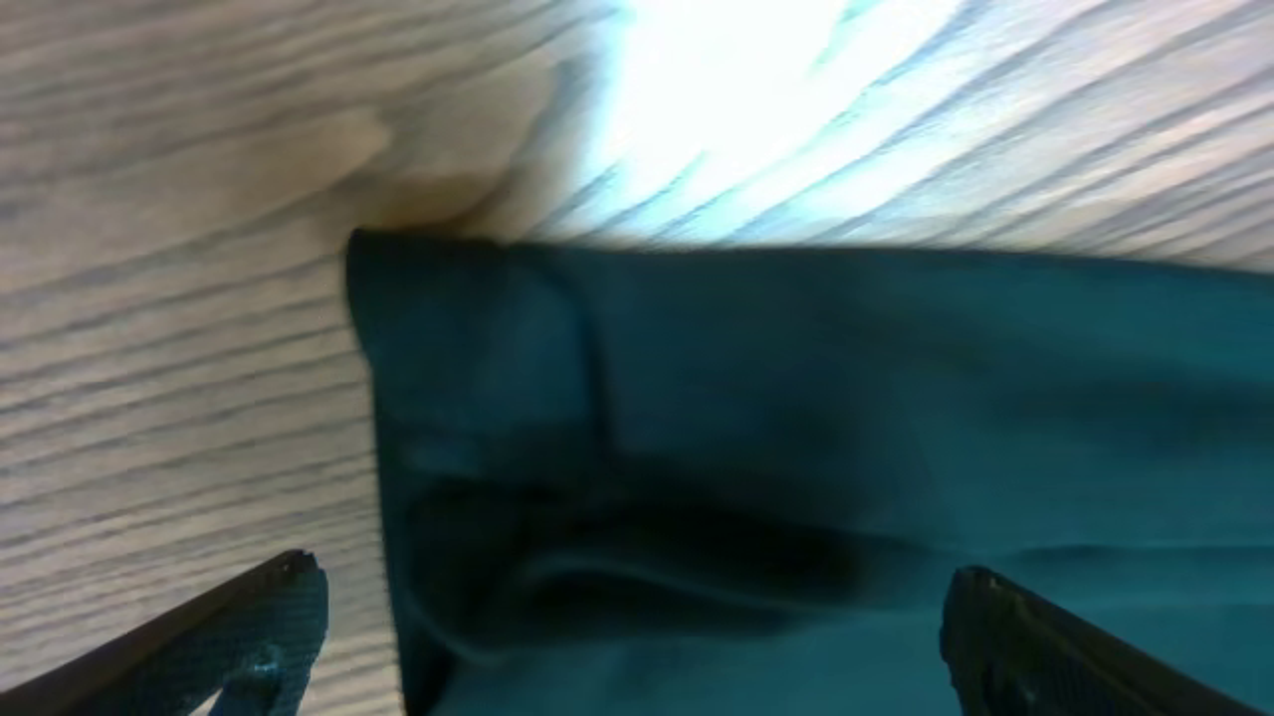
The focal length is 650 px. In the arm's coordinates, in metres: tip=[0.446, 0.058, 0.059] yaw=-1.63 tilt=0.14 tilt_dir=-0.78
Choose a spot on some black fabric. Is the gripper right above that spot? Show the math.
Black fabric: at (713, 444)
Going straight down, the gripper lands at: (611, 413)
Error right in the picture ≈ 0.025 m
Error up in the picture ≈ -0.011 m
Picture right, in the arm's axes = (cos(yaw), sin(yaw)) = (cos(-1.63), sin(-1.63)) = (-0.059, -0.998)
Picture up, in the arm's axes = (-sin(yaw), cos(yaw)) = (0.998, -0.059)
Move = error right · picture right + error up · picture up = 0.025 · (-0.059, -0.998) + (-0.011) · (0.998, -0.059) = (-0.012, -0.024) m
Target = tip + move = (0.446, 0.058) + (-0.012, -0.024) = (0.434, 0.034) m
Distance to move = √((-0.012)² + (-0.024)²) = 0.027 m
Lined up (within 0.02 m)? 0.027 ≥ 0.02, so no
